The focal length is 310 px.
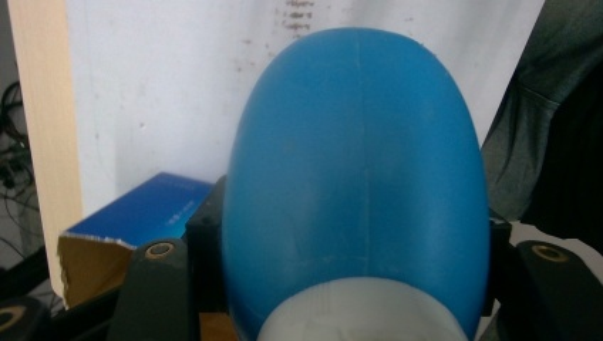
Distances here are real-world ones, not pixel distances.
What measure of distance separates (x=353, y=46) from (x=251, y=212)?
47 millimetres

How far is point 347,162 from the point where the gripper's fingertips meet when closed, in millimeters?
48

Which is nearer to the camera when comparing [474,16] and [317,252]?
[317,252]

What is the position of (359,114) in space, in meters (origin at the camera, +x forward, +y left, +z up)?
(0.069, -0.013, 0.013)

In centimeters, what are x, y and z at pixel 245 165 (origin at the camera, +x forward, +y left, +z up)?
(7.2, 1.3, 0.1)

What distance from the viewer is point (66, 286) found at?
0.942ft

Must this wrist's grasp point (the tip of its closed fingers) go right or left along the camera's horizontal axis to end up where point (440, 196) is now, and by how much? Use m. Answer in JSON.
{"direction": "right", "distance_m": 0.020}

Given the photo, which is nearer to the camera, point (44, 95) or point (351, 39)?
point (351, 39)

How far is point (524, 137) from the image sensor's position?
440 mm

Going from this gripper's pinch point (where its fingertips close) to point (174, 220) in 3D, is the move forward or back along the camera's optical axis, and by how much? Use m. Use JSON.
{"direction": "forward", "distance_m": 0.200}

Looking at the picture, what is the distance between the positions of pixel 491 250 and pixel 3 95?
5.277 ft

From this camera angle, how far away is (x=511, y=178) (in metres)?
0.460

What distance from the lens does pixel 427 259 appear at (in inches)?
2.45

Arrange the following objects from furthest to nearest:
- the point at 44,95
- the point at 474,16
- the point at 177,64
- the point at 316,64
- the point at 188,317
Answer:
the point at 44,95 → the point at 177,64 → the point at 474,16 → the point at 316,64 → the point at 188,317

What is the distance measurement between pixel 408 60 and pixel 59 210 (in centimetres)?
57.1

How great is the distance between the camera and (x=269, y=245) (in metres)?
0.066

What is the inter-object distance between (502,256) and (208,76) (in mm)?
352

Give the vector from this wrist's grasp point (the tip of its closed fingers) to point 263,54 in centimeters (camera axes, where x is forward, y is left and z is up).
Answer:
(23.3, 5.3, 13.9)

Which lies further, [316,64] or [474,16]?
[474,16]

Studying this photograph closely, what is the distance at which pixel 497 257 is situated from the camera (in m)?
0.079

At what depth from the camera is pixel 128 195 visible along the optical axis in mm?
343

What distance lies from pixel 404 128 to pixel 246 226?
0.041m

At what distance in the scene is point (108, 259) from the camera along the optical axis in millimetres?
345

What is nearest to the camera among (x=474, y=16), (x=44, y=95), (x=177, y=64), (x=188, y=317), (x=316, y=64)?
(x=188, y=317)

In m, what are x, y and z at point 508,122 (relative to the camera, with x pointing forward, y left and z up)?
(0.454, -0.306, 0.071)

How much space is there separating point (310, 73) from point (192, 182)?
0.361 meters

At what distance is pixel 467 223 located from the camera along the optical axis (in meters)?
0.067
